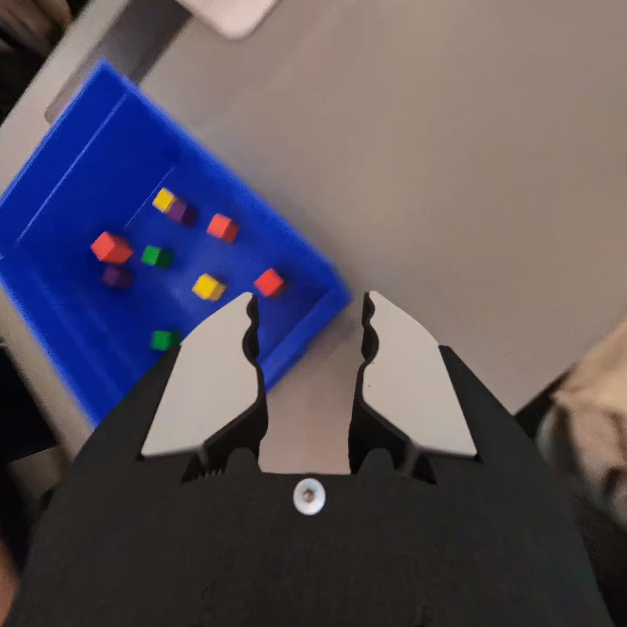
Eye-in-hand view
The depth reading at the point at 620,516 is 28.8 cm.
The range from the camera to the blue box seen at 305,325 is 22.0 cm.
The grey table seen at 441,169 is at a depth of 25.2 cm.
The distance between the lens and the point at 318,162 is 28.3 cm.
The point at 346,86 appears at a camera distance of 28.3 cm.
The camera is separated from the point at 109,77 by 23.6 cm.
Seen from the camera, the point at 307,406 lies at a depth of 26.7 cm.
